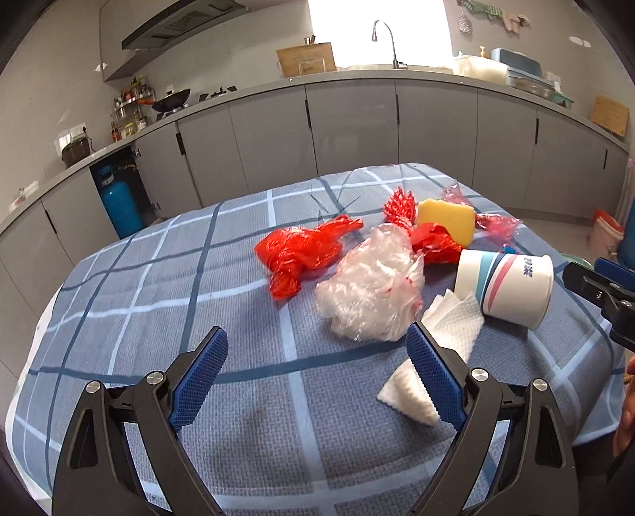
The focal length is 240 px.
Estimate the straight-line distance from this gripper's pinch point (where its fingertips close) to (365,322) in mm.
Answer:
42

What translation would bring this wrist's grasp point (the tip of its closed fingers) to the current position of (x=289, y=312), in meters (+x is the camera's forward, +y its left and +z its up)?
(0.094, 0.023, -0.014)

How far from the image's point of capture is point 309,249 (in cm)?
24.0

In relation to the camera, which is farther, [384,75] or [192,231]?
[384,75]

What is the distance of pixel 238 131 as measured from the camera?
1.15 meters

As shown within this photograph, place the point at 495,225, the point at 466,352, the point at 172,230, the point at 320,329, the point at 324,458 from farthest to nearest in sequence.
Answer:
the point at 172,230 → the point at 495,225 → the point at 320,329 → the point at 466,352 → the point at 324,458

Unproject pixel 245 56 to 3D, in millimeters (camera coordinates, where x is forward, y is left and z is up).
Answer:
(1273, 508, 1482)

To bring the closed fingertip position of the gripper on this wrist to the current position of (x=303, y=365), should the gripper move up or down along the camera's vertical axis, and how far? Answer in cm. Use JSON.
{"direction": "down", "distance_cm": 4.7}

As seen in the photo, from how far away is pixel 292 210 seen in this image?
379mm

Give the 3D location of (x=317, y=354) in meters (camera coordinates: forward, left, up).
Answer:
(0.185, -0.002, -0.075)

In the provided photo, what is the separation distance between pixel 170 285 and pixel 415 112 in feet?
3.89

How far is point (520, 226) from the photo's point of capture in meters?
0.28

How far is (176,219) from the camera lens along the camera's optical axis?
44.6cm

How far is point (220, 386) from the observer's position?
169 mm

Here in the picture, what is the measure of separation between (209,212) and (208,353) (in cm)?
40.0

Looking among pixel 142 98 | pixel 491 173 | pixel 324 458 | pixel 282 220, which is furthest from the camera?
pixel 142 98

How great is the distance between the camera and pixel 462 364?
75 mm

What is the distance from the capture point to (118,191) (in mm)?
1276

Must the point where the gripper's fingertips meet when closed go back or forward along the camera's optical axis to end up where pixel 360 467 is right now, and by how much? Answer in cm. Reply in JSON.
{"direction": "back", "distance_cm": 2.0}

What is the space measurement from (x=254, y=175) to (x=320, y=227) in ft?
3.91

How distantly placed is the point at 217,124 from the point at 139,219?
0.99 m

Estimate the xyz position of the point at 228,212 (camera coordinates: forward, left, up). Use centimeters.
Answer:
(41.8, 15.6, 8.6)

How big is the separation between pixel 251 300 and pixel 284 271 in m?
0.05

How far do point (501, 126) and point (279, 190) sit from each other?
1.21m

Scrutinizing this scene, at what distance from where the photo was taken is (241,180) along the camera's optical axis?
1341 mm

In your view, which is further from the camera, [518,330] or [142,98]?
[142,98]

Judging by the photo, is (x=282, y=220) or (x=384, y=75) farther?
(x=384, y=75)
